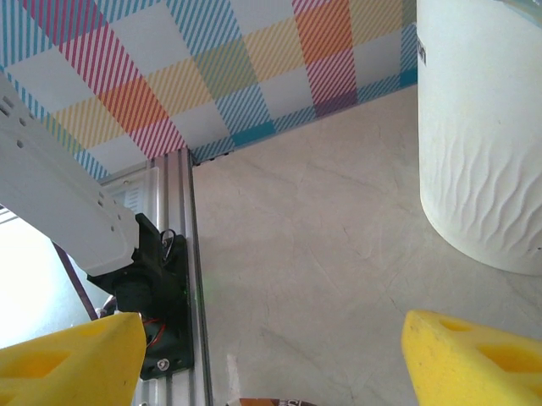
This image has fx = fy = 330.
How far away from the viewer does point x=287, y=370 sit, in centimeters?
37.1

distance camera point x=531, y=256
In centimeters, please.
32.4

What is the true 3D distance from point x=287, y=370 to point x=85, y=155, in centimeters?
53.4

Tell me how far it is between point x=446, y=177 and point x=302, y=309. In centimeters, please.
22.0

Estimate depth: point x=302, y=309. In centimeters, please.
40.5

Check whether the distance from the camera to point x=323, y=27 is below 130 cm. (Y/N)
Y

Give an estimate of the distance between point x=531, y=256 and point x=521, y=271. In centimeters, please.
3.8

Check which of point x=85, y=155 and point x=521, y=271 is farther from the camera.
point x=85, y=155

